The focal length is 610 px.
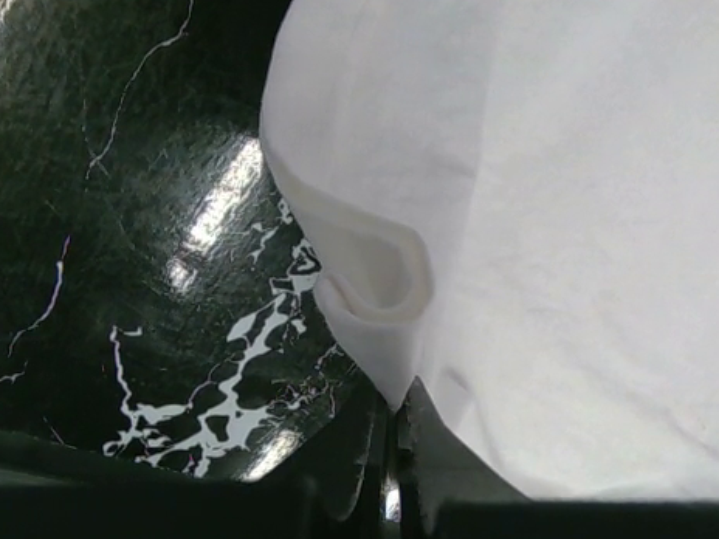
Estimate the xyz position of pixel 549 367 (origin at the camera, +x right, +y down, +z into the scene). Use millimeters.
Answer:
(98, 51, 302)

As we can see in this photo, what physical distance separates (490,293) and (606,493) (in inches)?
8.11

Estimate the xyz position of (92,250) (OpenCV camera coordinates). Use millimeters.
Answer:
(-91, -6, 213)

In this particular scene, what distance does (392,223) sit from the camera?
237 millimetres

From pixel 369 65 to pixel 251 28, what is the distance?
0.039m

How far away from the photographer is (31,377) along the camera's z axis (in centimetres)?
23.2

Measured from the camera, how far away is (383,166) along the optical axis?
0.224m

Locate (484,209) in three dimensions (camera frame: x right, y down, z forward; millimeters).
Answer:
(51, -24, 244)

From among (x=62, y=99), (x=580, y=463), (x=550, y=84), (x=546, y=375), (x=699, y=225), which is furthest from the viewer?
(x=580, y=463)

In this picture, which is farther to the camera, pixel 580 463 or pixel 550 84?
pixel 580 463

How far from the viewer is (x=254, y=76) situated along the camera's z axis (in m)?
0.196

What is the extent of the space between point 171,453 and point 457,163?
0.176 m

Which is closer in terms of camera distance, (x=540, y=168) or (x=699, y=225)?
(x=540, y=168)

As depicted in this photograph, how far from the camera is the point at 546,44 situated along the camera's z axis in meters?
0.214

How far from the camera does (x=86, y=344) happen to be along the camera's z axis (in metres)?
0.231

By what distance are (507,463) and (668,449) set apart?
1.158ft

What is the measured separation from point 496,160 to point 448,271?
5.1cm

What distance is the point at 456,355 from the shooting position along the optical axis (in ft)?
0.918

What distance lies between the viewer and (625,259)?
0.277 metres

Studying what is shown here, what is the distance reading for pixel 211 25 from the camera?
0.186 metres

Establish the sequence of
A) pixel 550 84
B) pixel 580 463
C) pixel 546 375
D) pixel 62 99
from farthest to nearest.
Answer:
pixel 580 463
pixel 546 375
pixel 550 84
pixel 62 99

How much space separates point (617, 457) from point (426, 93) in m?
0.271

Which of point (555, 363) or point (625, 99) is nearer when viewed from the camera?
point (625, 99)
